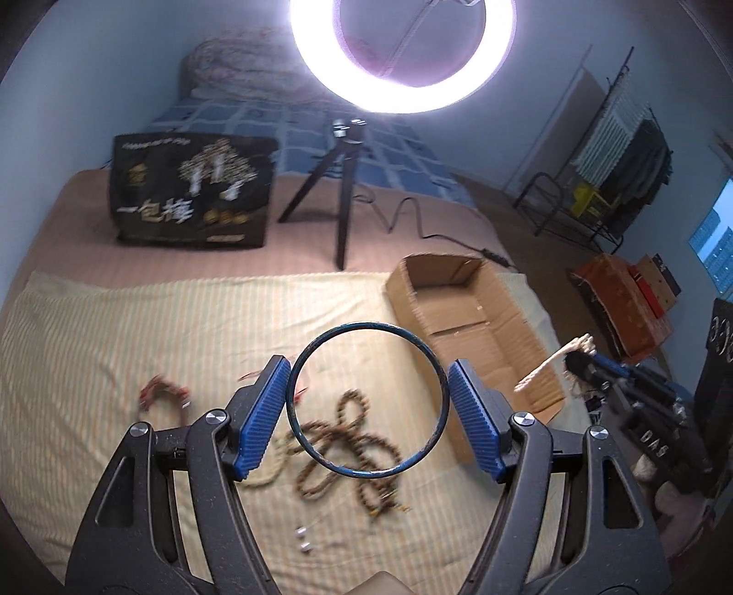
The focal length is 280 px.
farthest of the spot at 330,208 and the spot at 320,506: the spot at 330,208
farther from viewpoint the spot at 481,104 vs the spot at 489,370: the spot at 481,104
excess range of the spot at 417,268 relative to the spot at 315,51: 18.4 cm
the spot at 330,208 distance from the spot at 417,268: 20.8 cm
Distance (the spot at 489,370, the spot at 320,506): 28.2 cm
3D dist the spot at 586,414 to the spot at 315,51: 68.0 cm
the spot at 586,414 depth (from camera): 37.4 cm
